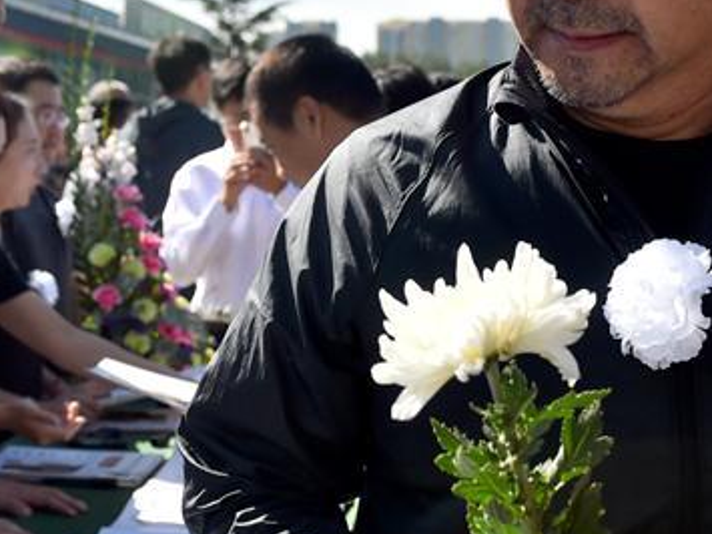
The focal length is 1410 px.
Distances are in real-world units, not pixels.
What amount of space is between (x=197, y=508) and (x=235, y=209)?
176 inches

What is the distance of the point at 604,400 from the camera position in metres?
1.47

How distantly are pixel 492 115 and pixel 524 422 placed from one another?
25.4 inches

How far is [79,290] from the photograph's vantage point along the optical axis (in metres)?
5.47

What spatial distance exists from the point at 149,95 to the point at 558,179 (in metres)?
26.9

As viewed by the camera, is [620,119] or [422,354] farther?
[620,119]

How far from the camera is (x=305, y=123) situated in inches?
192

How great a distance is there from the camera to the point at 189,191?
6.23m

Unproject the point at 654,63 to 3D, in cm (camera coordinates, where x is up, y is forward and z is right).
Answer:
(22, 155, 31)

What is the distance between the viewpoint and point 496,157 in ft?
5.26

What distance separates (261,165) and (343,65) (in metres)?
1.10

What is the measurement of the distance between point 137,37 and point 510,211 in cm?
2386

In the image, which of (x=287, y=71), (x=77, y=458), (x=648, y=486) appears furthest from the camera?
(x=287, y=71)

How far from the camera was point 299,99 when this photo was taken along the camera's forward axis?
4.86 metres

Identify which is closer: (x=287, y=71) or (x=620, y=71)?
(x=620, y=71)

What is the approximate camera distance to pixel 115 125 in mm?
9210

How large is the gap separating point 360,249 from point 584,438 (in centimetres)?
52

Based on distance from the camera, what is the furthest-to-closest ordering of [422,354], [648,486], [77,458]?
[77,458], [648,486], [422,354]

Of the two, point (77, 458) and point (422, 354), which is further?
point (77, 458)

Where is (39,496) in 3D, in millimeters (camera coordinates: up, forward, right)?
(-544, 3262, -745)

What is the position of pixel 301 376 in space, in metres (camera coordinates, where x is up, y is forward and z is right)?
(-0.12, 1.57, -0.06)

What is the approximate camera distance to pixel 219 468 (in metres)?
1.59

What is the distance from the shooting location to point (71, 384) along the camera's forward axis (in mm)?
5121
